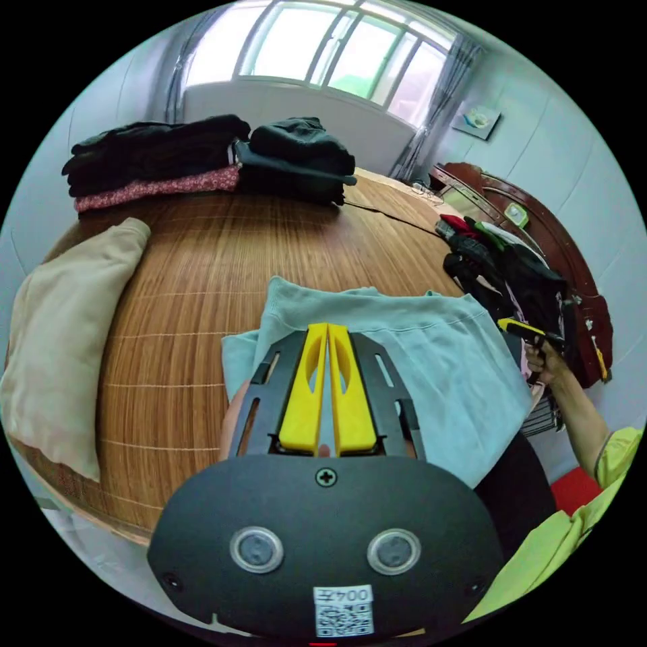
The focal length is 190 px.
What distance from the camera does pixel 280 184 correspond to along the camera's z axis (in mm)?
455

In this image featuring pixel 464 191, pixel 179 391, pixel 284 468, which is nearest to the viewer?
pixel 284 468

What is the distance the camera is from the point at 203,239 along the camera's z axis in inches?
12.58

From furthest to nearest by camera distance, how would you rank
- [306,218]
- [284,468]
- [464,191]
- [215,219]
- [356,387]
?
[464,191] > [306,218] > [215,219] > [356,387] > [284,468]

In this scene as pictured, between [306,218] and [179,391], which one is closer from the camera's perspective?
[179,391]

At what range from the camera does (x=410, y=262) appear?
19.79 inches

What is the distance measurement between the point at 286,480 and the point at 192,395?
20.5 centimetres

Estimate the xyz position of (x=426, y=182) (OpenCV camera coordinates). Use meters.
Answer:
(1.222, -1.788, 1.699)

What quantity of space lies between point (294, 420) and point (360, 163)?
265.4cm

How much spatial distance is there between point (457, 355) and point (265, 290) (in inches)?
14.58

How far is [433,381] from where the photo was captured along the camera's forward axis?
10.59 inches

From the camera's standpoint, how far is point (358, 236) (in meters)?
0.488

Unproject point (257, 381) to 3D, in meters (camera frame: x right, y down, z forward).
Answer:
(-0.031, 0.023, 0.082)

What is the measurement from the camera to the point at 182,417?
168 millimetres

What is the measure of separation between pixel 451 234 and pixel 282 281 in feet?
3.265

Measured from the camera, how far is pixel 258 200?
0.457 meters

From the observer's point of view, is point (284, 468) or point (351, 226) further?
point (351, 226)

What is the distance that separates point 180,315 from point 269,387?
0.244 meters

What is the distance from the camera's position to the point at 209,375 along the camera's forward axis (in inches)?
8.07

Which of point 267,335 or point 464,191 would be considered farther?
point 464,191

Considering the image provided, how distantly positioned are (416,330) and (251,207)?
50.0 centimetres

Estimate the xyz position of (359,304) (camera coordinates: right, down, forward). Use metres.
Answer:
(0.055, -0.041, 0.304)

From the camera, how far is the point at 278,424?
66 mm
